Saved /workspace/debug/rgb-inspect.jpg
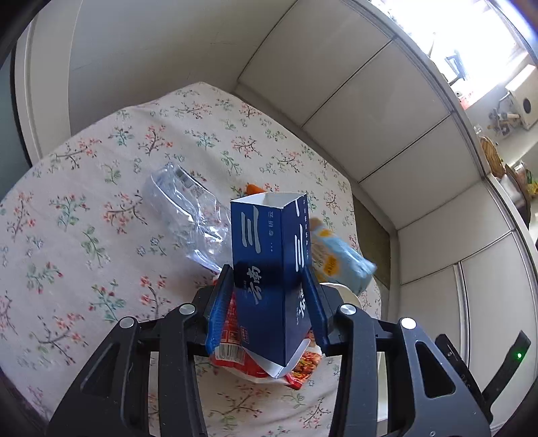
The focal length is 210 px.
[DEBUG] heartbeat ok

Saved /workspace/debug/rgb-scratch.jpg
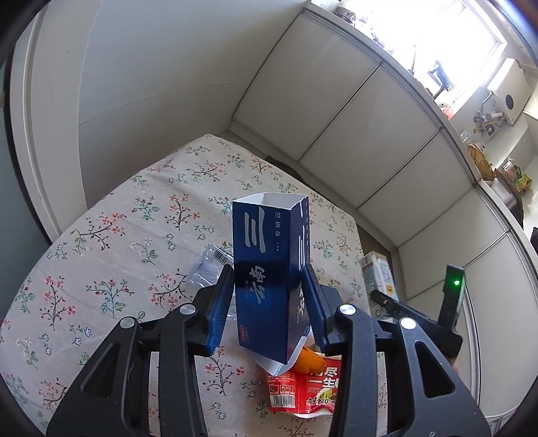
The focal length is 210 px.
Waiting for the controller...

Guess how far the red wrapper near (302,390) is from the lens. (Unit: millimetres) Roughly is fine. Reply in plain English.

The range from the camera to the red wrapper near (302,390) is 175 mm.

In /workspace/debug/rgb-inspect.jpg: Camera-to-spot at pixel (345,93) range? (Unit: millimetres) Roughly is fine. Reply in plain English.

The distance between the lens and the spot at pixel (345,93) is 712 mm.

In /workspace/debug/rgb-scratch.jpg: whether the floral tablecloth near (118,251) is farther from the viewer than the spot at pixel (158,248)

No

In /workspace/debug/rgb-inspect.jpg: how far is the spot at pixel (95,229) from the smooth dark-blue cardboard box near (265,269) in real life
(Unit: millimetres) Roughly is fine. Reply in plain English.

The smooth dark-blue cardboard box near (265,269) and the spot at pixel (95,229) are 188 mm apart.

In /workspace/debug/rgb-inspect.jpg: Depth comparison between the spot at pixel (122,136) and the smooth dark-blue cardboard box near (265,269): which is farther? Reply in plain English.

Given the spot at pixel (122,136) and the smooth dark-blue cardboard box near (265,269), the farther one from the lens is the spot at pixel (122,136).

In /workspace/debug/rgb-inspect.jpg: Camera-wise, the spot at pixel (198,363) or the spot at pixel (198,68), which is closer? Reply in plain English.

In the comparison between the spot at pixel (198,363) and the spot at pixel (198,68), the closer to the camera is the spot at pixel (198,363).

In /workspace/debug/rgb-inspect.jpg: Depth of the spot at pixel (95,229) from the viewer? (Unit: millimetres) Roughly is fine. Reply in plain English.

The range from the camera to the spot at pixel (95,229) is 159 mm.

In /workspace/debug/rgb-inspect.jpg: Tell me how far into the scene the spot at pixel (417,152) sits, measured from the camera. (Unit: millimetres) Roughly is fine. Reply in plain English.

Relative to the camera, the spot at pixel (417,152) sits at a depth of 735 mm.

